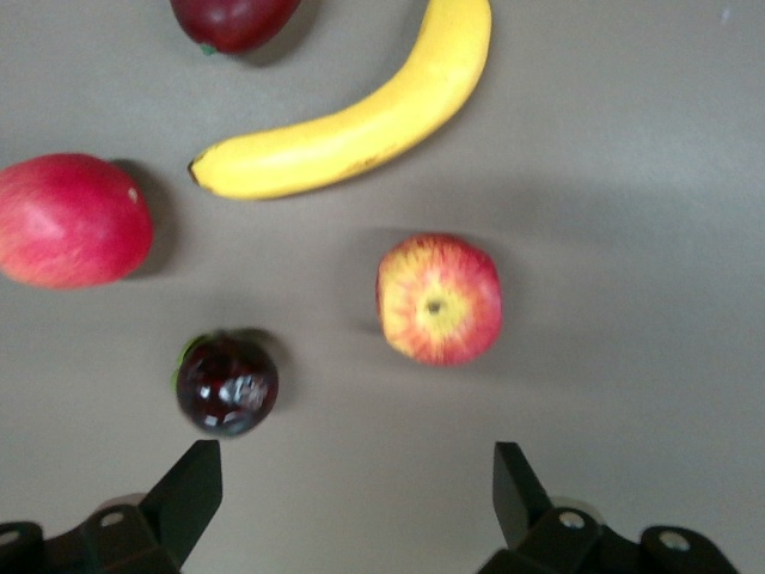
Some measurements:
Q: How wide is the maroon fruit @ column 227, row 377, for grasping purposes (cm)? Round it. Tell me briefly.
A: The maroon fruit @ column 227, row 377 is approximately 6 centimetres in width.
